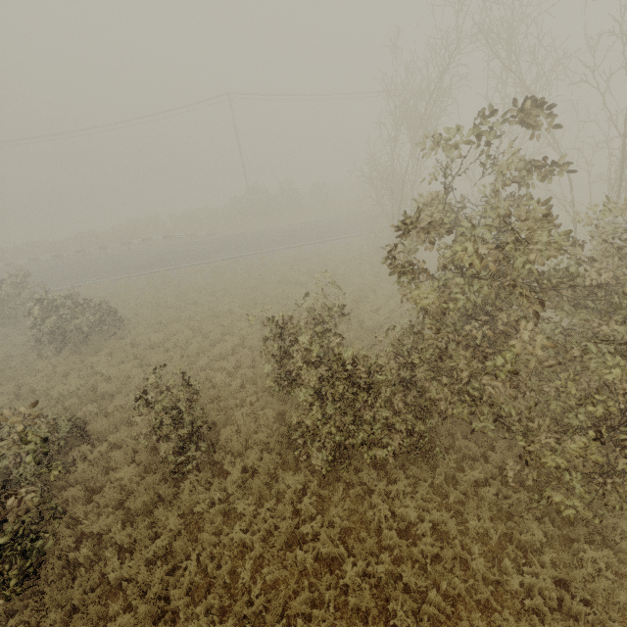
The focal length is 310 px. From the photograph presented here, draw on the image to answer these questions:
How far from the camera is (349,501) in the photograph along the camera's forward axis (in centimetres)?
802

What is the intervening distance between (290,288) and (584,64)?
15189mm

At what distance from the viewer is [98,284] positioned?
2361 cm

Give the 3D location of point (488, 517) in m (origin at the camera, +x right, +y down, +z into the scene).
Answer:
(4.01, 4.68, 7.19)

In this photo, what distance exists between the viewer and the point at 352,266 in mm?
20172

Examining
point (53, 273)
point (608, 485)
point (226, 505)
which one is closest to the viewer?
point (608, 485)

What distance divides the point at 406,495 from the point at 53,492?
377 inches

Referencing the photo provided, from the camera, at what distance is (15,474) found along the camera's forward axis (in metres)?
8.41

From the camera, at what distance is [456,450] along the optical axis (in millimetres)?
8734

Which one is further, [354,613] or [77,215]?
[77,215]

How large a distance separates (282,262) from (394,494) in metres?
17.2

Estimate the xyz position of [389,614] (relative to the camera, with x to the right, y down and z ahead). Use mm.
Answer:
(1473, 5844, 6082)

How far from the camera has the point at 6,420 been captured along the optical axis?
4.79 m

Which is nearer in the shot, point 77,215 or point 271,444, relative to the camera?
point 271,444

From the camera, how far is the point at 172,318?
16.6 m

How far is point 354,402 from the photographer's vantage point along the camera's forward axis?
757cm

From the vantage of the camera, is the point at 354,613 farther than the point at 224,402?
No

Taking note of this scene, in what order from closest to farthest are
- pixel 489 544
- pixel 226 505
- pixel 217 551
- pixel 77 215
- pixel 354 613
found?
1. pixel 354 613
2. pixel 489 544
3. pixel 217 551
4. pixel 226 505
5. pixel 77 215

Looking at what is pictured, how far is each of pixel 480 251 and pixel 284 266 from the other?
17.6 meters
